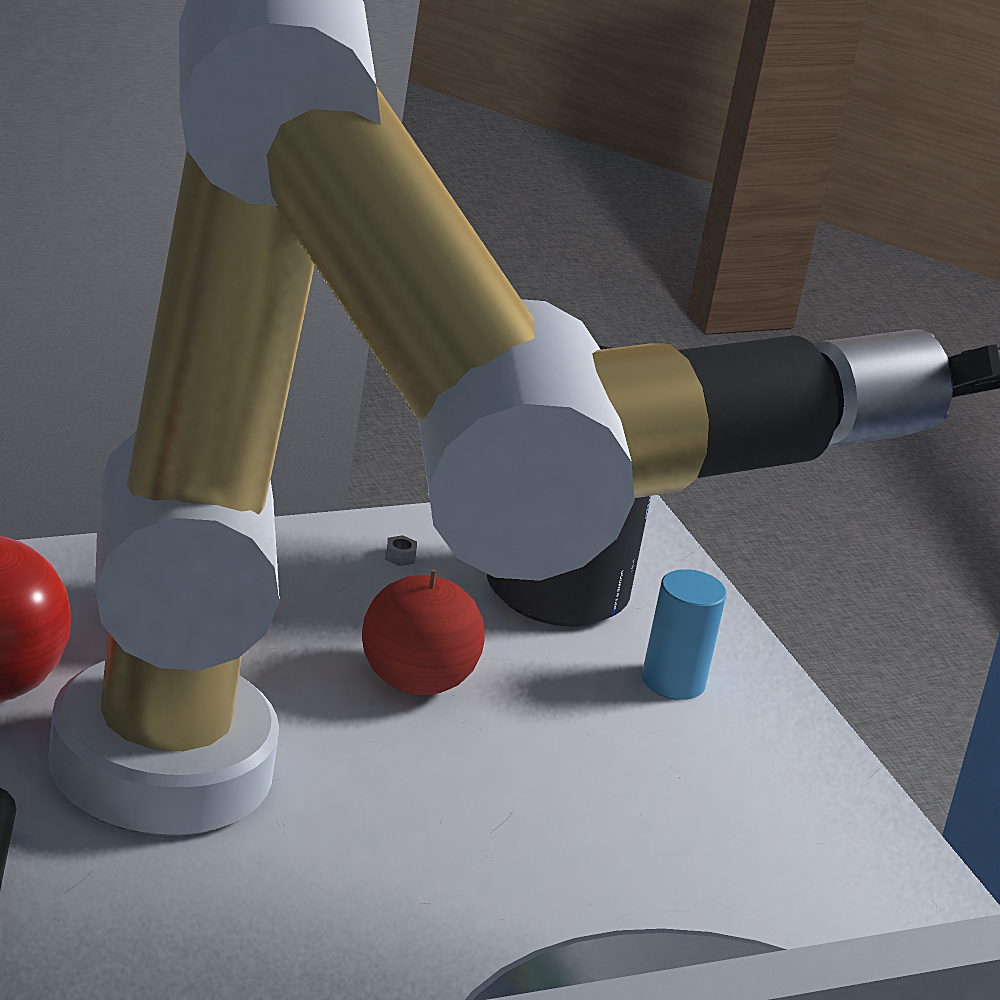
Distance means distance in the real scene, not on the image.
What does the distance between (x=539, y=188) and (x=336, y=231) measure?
283.8 centimetres

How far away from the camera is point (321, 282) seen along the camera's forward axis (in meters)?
2.905

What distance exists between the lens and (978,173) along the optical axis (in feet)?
12.924

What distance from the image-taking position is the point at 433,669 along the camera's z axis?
1.482 m

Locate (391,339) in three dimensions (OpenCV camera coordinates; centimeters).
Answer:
(-4.3, -6.4, 119.4)

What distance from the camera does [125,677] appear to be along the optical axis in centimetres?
136.8

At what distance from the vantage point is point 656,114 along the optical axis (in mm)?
4112

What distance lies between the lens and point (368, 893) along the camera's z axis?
1369 millimetres

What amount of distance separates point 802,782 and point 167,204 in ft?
4.708

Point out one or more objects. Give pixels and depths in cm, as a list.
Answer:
- cylinder (683, 634): 152.3 cm

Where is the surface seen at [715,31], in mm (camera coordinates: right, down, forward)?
(289, -628, 4022)

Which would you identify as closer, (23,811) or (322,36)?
(322,36)

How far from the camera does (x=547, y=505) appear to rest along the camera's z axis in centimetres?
116.9

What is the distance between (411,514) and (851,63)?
2.049 m

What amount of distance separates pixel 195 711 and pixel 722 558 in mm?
1931

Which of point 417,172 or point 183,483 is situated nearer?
point 417,172

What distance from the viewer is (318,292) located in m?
2.910

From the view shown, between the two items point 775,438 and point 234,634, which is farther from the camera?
point 234,634
